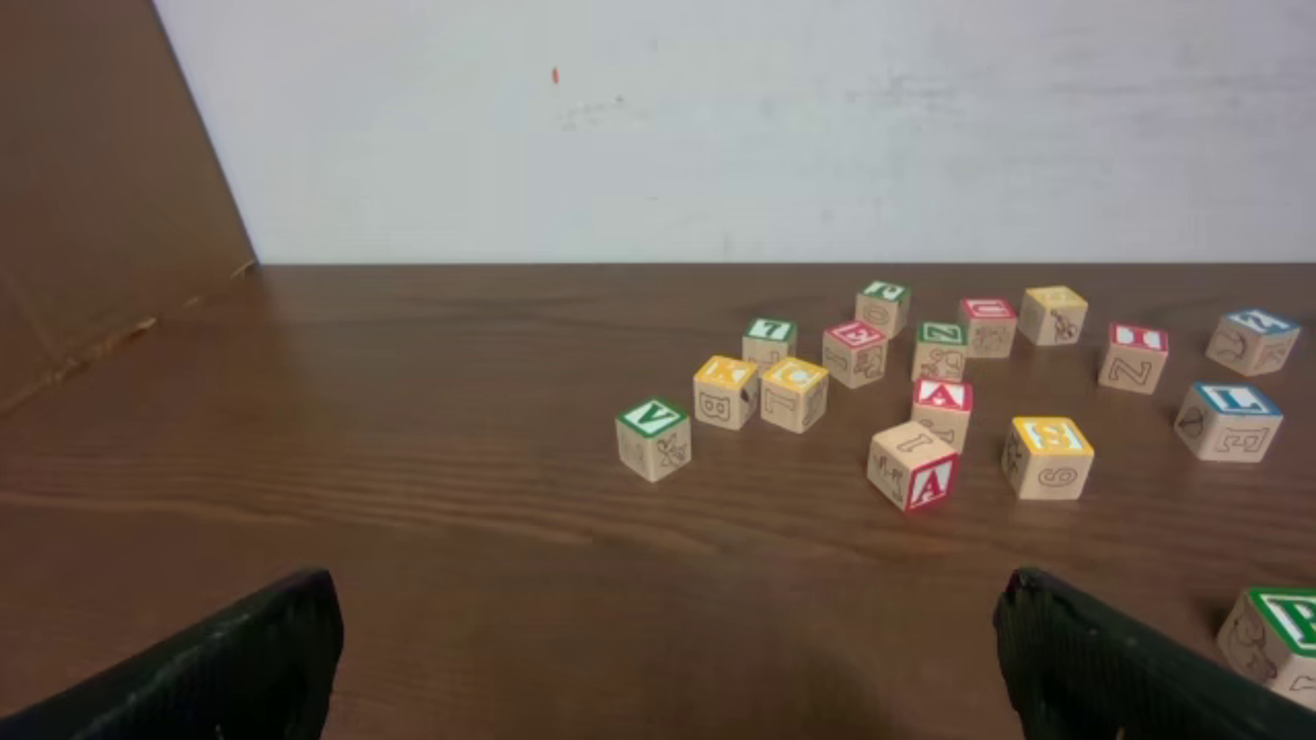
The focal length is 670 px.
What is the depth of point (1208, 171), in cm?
52.5
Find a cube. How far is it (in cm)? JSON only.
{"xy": [911, 459], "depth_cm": 32.2}
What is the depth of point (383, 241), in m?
0.662
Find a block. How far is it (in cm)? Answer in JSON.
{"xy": [1226, 422], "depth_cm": 33.8}
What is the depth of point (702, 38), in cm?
52.7
